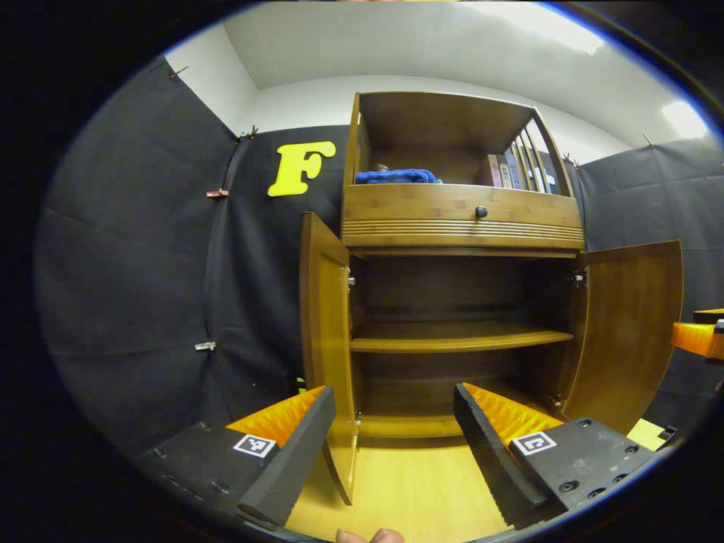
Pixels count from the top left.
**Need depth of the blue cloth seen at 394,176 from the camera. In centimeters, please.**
About 54.4cm.

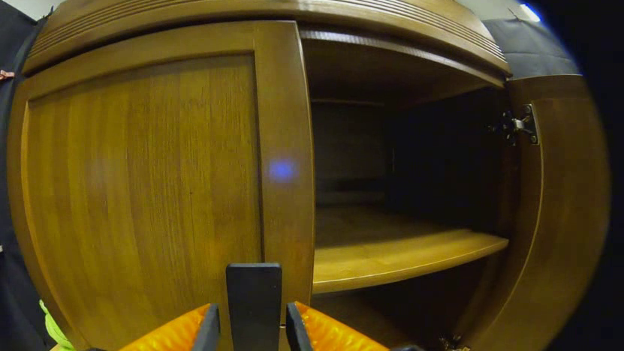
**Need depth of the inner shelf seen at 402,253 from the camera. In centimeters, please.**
About 23.2cm.

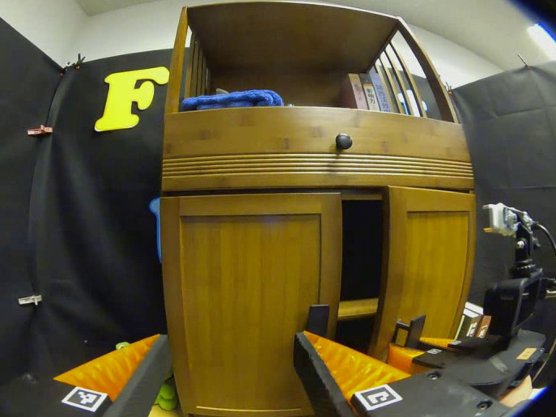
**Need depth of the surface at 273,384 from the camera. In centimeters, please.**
About 38.0cm.

